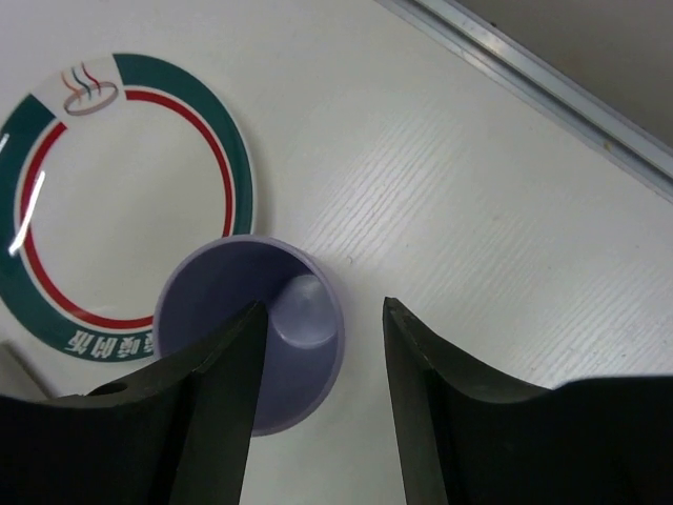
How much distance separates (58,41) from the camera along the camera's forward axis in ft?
0.99

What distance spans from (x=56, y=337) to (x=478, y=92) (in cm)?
31.7

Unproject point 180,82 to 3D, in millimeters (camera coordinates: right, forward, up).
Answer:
(-104, 271, 114)

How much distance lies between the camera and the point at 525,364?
23.9 centimetres

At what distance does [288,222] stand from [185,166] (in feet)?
0.26

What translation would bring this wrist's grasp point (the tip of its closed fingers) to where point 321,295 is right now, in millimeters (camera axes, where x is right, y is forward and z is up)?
(-6, 110, -5)

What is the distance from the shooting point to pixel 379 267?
10.09 inches

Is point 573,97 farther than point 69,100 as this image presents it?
No

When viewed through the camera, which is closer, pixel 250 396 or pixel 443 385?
pixel 443 385

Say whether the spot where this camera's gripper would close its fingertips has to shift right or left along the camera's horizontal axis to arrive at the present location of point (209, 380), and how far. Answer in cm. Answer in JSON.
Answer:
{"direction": "left", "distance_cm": 2.1}

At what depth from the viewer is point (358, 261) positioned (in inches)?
10.17

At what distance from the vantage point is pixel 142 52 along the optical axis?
11.43 inches

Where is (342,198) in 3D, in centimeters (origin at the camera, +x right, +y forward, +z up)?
(0.2, 26.2, 3.6)

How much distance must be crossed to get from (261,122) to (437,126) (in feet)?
0.37

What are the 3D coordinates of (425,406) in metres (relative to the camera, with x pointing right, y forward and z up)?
(0.016, 0.076, -0.028)

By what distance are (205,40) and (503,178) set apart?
0.22 m

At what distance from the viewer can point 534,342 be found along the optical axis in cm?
23.8

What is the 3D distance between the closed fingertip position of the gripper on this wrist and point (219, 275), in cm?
7.0

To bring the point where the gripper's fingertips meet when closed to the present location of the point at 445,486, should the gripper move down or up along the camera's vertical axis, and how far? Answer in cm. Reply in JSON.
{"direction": "down", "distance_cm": 1.9}

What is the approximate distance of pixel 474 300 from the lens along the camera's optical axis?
24.6cm

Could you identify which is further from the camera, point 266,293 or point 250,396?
point 266,293

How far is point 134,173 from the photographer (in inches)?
11.13

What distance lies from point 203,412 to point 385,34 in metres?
0.26

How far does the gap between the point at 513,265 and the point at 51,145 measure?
321mm

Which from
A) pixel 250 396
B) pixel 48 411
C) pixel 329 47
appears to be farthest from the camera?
pixel 329 47

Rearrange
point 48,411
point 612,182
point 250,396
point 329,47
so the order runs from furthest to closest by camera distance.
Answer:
point 329,47, point 612,182, point 250,396, point 48,411

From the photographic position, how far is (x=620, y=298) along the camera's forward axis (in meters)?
0.23
